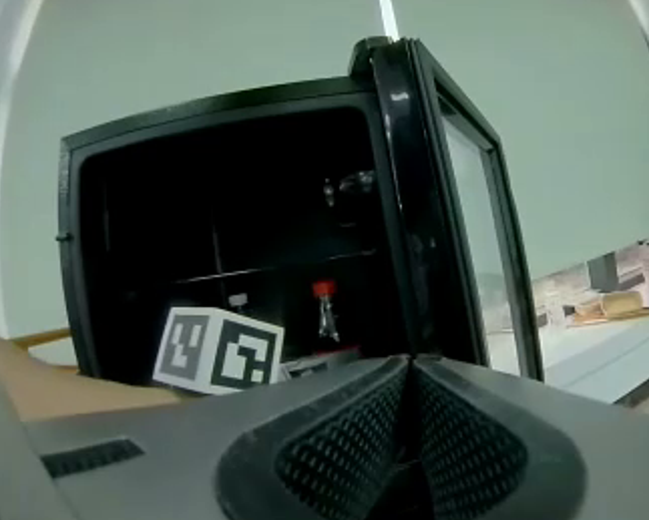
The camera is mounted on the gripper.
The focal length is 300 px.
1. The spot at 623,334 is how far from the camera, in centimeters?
73.5 cm
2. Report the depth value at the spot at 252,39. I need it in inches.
38.0 in
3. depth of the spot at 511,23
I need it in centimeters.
88.8 cm
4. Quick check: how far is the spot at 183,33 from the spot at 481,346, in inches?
54.2 in
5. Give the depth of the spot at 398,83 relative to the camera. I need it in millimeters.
207 mm
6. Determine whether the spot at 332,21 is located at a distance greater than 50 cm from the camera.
yes
